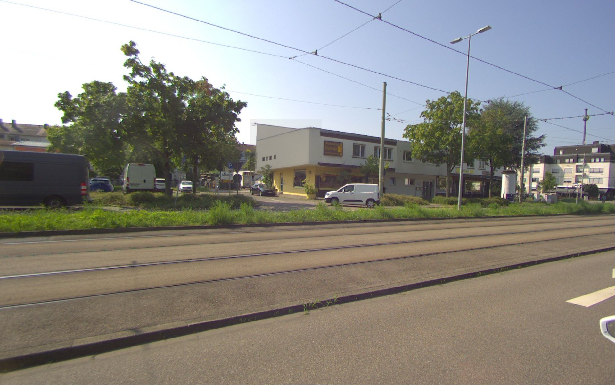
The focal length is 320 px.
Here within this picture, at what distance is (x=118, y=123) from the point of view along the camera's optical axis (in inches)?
713

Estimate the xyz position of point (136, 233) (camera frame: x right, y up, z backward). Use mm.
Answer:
(-4579, -973, -8349)

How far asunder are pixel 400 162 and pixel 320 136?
39.5 ft

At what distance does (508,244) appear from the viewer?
886 centimetres

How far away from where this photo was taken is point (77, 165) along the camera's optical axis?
1473 cm

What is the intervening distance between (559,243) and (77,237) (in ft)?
42.8

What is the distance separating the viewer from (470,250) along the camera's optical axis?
306 inches

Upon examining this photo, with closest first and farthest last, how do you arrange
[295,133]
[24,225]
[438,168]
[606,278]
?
[606,278], [24,225], [295,133], [438,168]

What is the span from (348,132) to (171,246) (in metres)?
29.9

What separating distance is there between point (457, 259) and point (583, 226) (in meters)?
12.1

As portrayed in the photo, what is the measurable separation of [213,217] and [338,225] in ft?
14.4

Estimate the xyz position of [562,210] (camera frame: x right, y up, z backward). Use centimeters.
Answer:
(1914, -112, -2387)

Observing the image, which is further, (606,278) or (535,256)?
(535,256)

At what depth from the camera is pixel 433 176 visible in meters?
45.2

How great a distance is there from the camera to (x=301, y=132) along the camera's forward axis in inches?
1325

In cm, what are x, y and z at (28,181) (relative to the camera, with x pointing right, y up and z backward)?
(-1233, 54, -1380)

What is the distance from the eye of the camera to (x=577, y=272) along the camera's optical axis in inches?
241

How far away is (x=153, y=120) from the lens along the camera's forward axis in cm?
1832

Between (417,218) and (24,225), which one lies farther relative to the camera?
(417,218)

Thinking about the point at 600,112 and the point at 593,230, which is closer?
the point at 593,230

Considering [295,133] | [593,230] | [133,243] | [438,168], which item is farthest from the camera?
[438,168]

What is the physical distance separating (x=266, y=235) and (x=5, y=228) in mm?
6247

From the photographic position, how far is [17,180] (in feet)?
44.8
